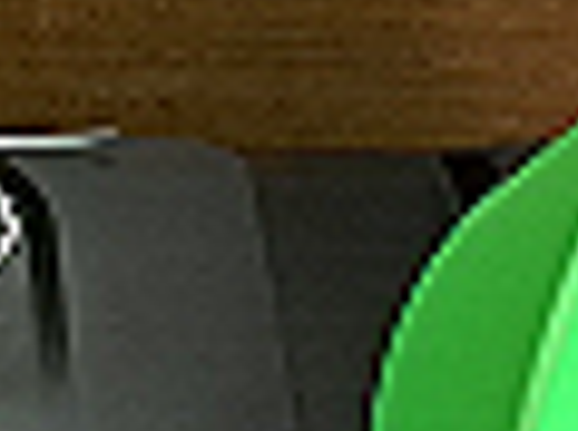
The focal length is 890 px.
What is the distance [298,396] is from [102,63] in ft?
1.04

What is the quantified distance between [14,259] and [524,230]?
1.295ft

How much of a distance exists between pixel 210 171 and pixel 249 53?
0.876 feet

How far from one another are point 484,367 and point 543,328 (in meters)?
0.01

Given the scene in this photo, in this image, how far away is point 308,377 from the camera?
0.55 m

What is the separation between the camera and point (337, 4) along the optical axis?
34.53 inches

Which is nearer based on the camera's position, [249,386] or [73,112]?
[249,386]

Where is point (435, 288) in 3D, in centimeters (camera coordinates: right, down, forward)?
(2.5, 1.3, 15.1)

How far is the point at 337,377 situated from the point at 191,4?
39.7 cm

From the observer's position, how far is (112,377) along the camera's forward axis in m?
0.47

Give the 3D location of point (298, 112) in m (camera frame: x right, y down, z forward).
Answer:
(0.008, -0.089, 0.775)

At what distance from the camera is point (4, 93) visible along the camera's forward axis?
2.079 ft

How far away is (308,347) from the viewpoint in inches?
22.19

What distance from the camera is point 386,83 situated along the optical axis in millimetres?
854

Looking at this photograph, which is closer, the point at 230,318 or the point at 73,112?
the point at 230,318

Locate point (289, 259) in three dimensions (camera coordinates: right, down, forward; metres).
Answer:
(0.000, 0.030, 0.599)

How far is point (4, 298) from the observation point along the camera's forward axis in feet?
1.54

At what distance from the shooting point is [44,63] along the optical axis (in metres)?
0.67

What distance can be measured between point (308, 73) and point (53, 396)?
0.44m

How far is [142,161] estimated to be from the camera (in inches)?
21.17
